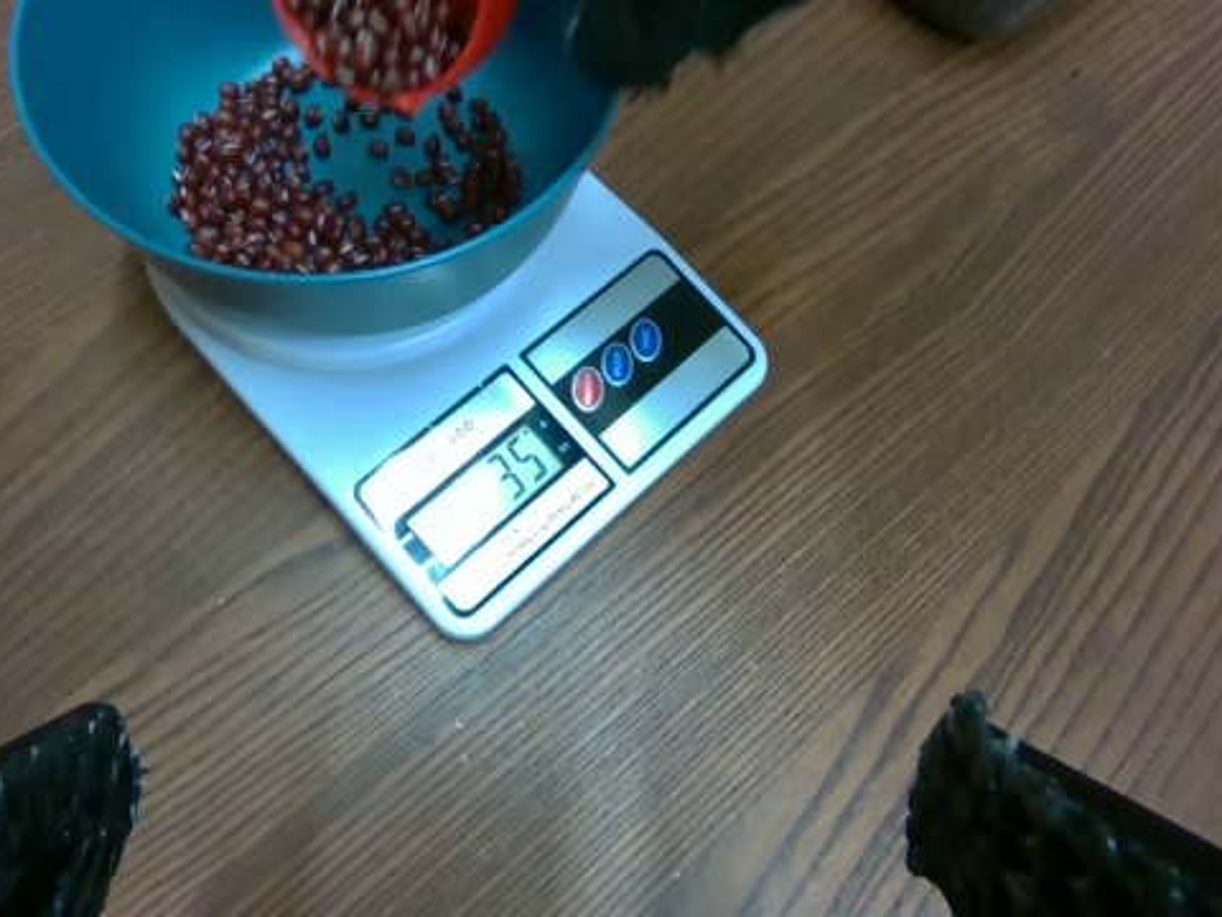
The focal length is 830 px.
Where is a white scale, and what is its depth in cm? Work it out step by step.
Pixel: (482, 429)
Endpoints: (302, 467), (615, 198)
Apparent span = √((615 − 302)² + (467 − 198)²) = 413 px
Physical span ≈ 14.9 cm
Distance = focal length × physical span / apparent span = 830 × 14.9 / 413 = 29.9 cm
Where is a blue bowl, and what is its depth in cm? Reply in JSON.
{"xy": [120, 62], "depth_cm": 25.7}
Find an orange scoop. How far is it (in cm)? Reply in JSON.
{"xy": [477, 47], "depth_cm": 20.4}
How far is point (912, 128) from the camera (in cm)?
35.8
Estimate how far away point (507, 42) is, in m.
0.292
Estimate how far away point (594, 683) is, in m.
0.268
